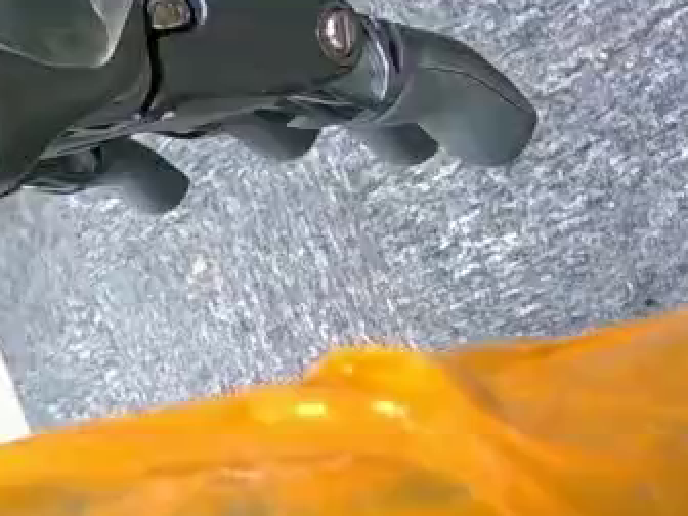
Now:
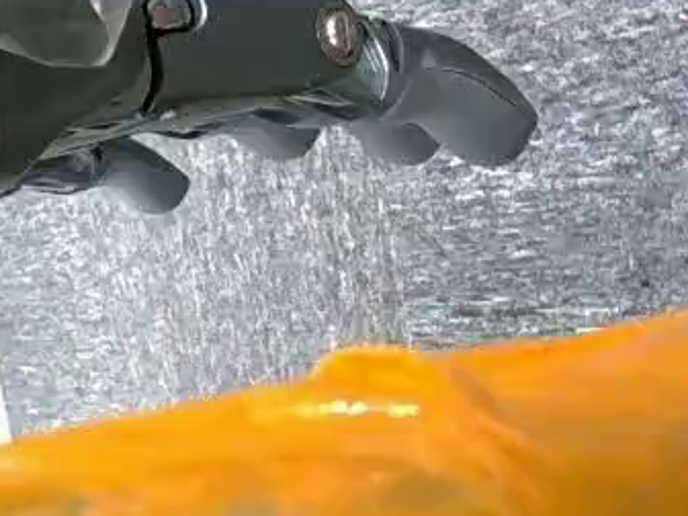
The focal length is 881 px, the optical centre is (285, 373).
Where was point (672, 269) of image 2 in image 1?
[669, 280]
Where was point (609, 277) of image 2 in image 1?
[614, 306]
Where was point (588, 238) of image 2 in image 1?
[584, 276]
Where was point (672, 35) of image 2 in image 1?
[599, 74]
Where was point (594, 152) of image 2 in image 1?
[564, 196]
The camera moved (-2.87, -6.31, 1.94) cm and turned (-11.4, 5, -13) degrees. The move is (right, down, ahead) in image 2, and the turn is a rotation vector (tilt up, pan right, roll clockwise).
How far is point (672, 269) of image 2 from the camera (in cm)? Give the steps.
Same point in image 1: (669, 280)
Lens distortion: small
Corrected for the turn = (669, 280) rotated by (11.4, -5, 13) degrees = (622, 186)
Shift in y = 186 - 269 = -83 px
Pixels from centre = 186 - 373 = -187 px
Depth = (focal length * move down - pixels from centre * move ahead) / shift = (881 * (-6.31) - (-187) * 1.94) / (-83) = (-5559.11 - (-362.78)) / (-83) = -5196.33 / (-83) = 62.6 cm
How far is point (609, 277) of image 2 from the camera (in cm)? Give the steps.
Same point in image 1: (614, 306)
Lens distortion: small
Corrected for the turn = (614, 306) rotated by (11.4, -5, 13) degrees = (563, 199)
Shift in y = 199 - 277 = -78 px
Pixels from centre = 199 - 373 = -174 px
Depth = (focal length * move down - pixels from centre * move ahead) / shift = (881 * (-6.31) - (-174) * 1.94) / (-78) = (-5559.11 - (-337.56)) / (-78) = -5221.55 / (-78) = 66.9 cm
